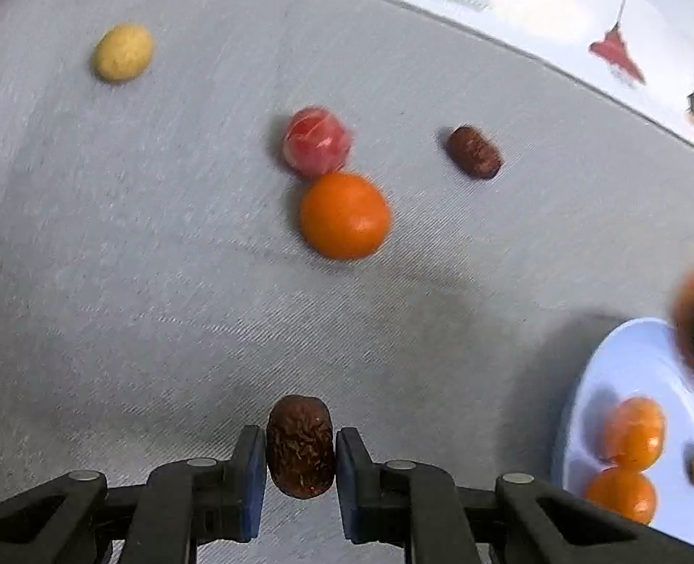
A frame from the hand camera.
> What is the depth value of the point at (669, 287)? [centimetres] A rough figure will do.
34 cm.
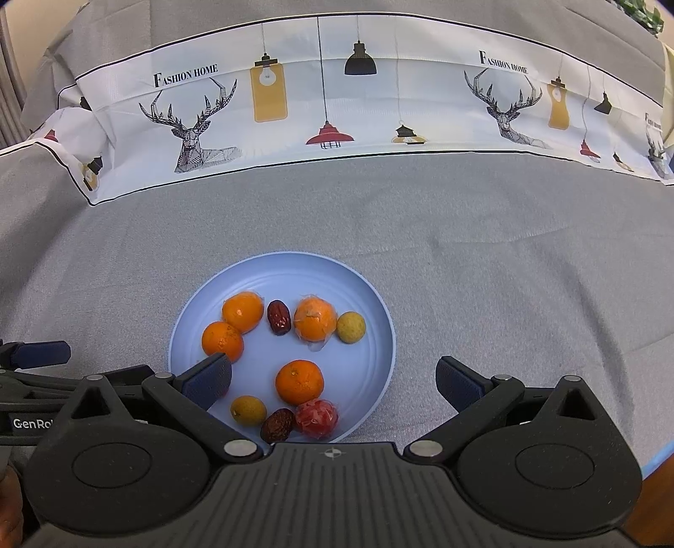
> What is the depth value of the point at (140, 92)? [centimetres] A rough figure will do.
42 cm.
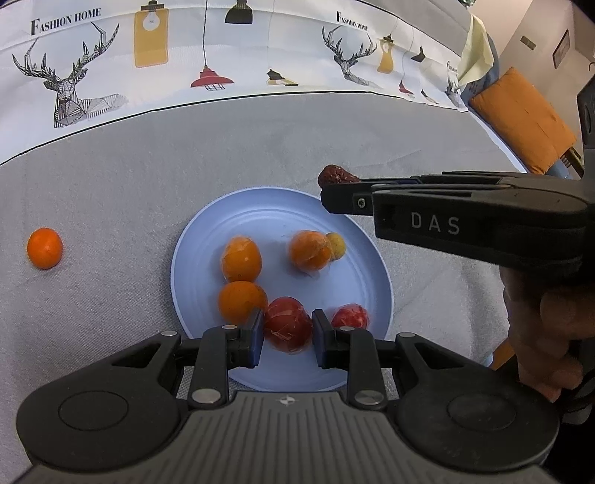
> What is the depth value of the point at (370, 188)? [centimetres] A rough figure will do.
13 cm.
